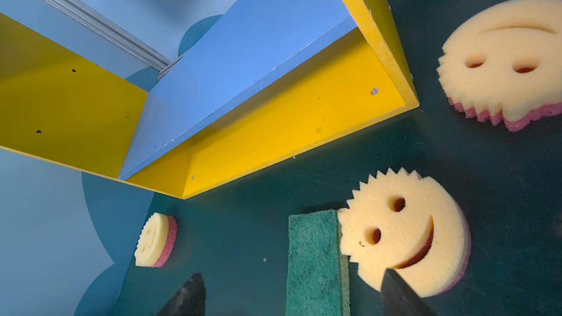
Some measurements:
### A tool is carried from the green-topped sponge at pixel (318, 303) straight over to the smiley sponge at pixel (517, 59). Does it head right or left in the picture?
right

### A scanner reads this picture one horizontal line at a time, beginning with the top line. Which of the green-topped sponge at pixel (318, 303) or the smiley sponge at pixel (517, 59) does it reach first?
the smiley sponge

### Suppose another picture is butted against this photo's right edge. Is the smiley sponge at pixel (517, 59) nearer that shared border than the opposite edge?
yes

